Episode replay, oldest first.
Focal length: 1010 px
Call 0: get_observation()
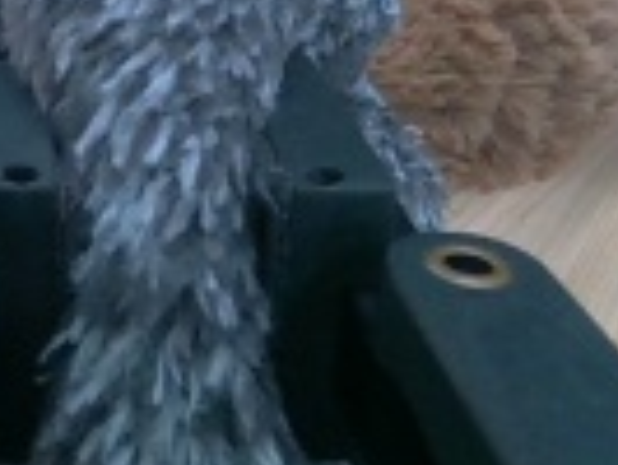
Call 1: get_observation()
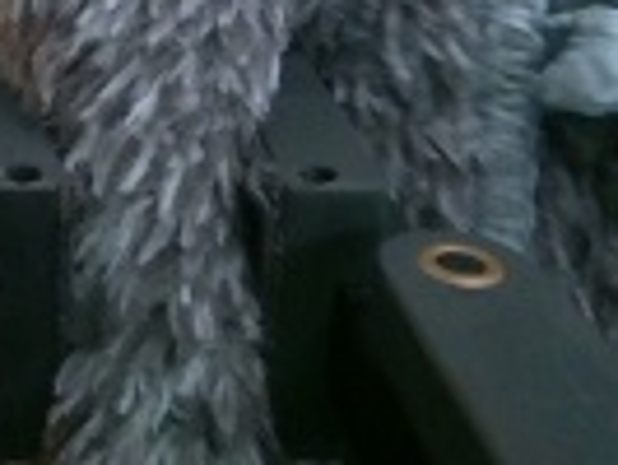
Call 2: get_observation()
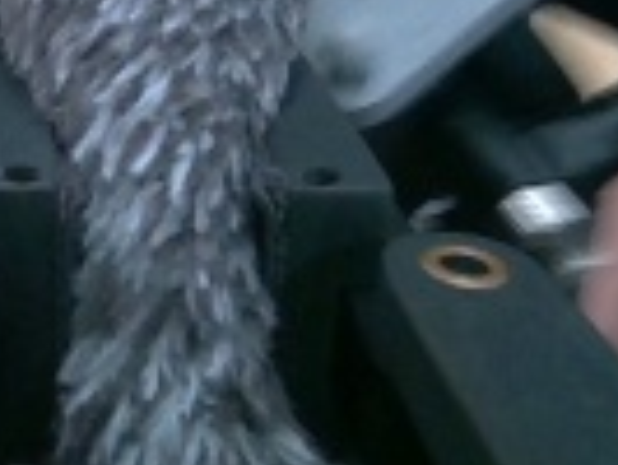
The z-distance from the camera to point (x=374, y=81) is 0.13 m.
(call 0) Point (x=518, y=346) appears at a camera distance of 0.07 m.
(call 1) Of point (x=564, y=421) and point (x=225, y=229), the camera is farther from point (x=225, y=229).
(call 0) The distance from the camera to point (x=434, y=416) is 0.07 m.
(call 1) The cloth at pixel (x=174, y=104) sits 0.09 m from the camera.
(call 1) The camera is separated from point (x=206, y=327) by 0.09 m.
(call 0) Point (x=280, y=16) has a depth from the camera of 0.10 m.
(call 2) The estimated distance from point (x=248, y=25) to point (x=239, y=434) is 0.04 m.
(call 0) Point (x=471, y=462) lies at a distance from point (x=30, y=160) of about 0.04 m.
